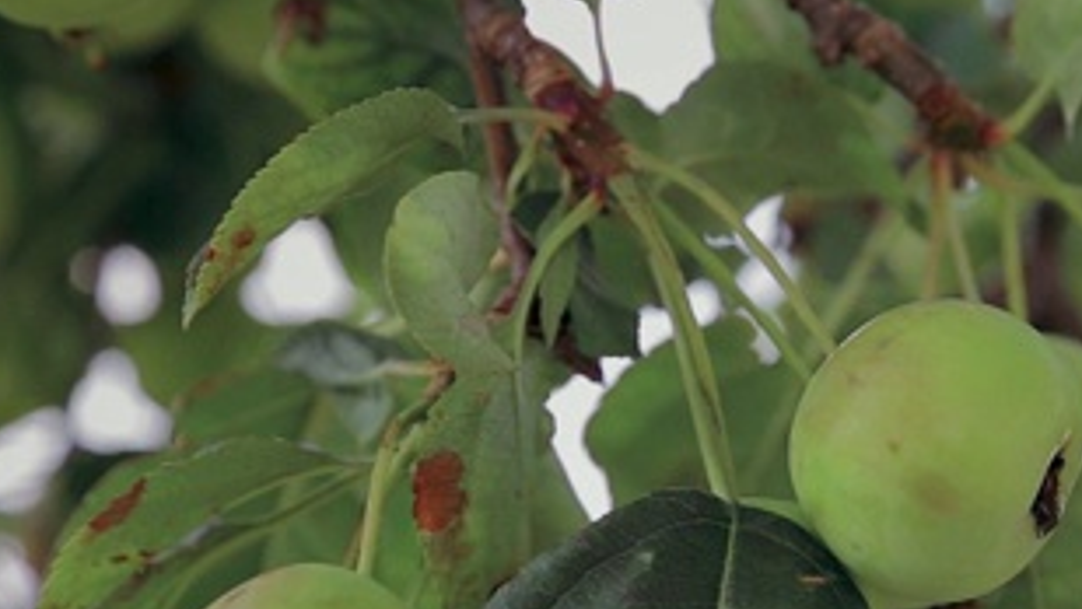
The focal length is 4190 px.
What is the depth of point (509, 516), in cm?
44.7
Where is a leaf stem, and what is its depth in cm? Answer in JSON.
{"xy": [684, 341], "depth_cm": 46.1}
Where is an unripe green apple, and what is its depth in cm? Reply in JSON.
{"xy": [940, 449], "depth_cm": 41.8}
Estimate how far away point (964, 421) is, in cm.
42.0
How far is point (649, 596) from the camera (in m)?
0.43
